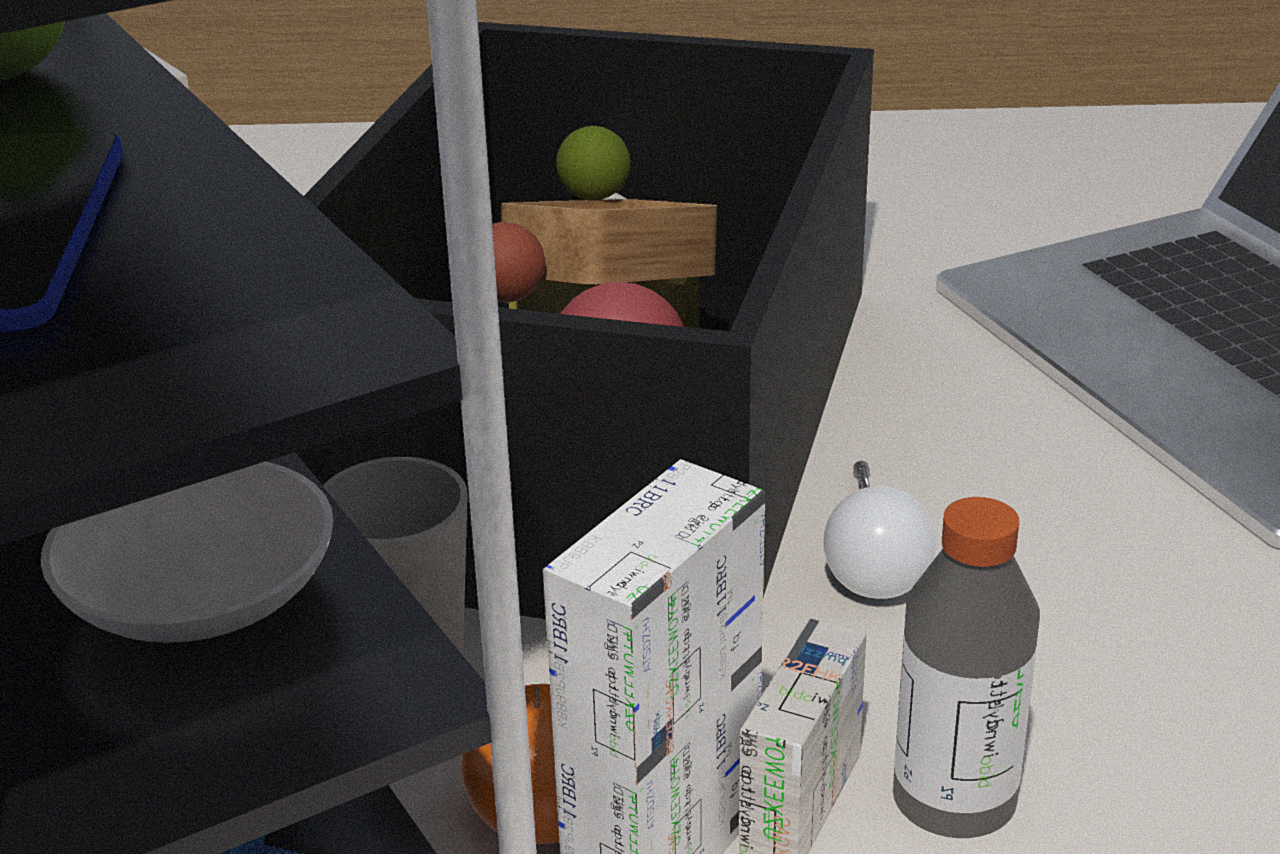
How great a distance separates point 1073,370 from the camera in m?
1.087

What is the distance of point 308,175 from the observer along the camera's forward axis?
54.44 inches

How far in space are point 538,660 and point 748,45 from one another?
0.438m

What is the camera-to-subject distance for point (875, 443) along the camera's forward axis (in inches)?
41.14

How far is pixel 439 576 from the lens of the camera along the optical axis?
31.83 inches

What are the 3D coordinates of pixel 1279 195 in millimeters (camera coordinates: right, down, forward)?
(434, -157, 1226)

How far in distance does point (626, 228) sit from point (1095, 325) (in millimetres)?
342

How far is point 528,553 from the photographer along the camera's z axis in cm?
89.3

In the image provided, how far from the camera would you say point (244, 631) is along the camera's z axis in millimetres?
665

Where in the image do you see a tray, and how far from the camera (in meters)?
(620,238), 0.960 meters

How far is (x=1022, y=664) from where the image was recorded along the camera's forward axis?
735 millimetres

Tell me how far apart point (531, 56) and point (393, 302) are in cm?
60.6

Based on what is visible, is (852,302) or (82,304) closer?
(82,304)

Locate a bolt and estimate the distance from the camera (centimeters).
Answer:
(862, 473), 100.6 centimeters

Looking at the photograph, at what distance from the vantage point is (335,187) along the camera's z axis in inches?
37.56

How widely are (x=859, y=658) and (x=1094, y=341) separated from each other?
1.352 ft

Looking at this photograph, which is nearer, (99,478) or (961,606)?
(99,478)

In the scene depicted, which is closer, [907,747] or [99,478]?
[99,478]

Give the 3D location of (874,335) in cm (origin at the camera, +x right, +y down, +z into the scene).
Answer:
(14.9, -5.8, 115.3)
